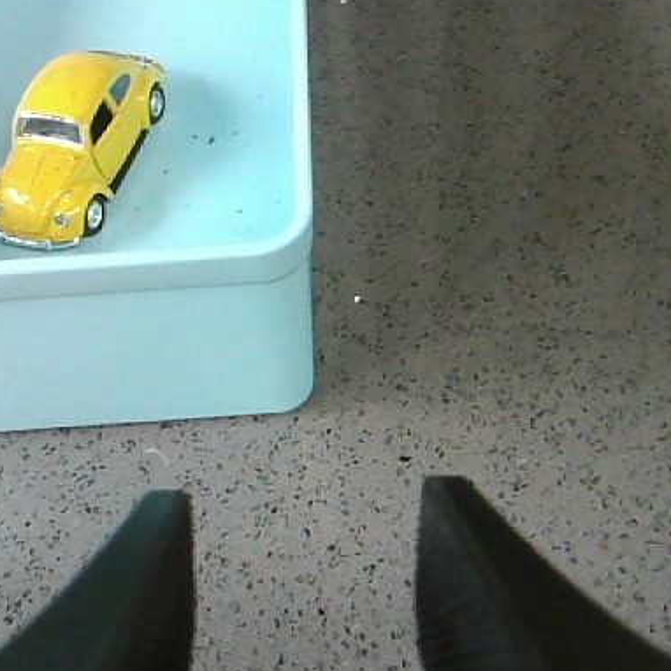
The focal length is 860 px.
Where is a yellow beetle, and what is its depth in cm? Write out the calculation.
Position in the image: (90, 108)
Endpoints: (19, 242), (120, 53)
Size in the image = √((120 - 19)² + (242 - 53)²) = 214 px
Actual size ≈ 9.3 cm
Distance = focal length × actual size / size in the image = 860 × 9.3 / 214 = 37.4 cm
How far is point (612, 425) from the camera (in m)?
0.294
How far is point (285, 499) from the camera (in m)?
0.290
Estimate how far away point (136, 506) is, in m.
0.291
